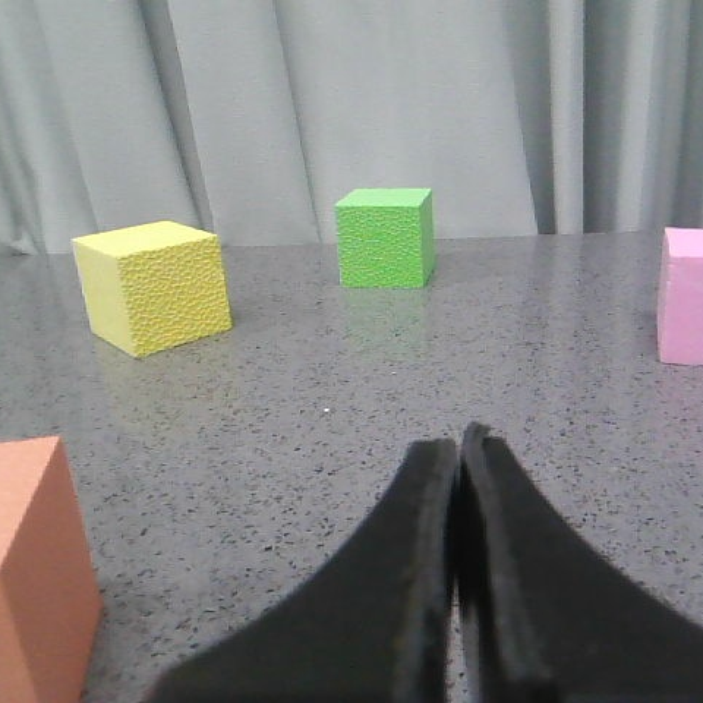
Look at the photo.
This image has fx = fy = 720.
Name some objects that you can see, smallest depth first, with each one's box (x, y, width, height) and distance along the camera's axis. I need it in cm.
- yellow cube: [73, 221, 158, 136]; 40.0 cm
- green cube: [335, 189, 100, 100]; 49.8 cm

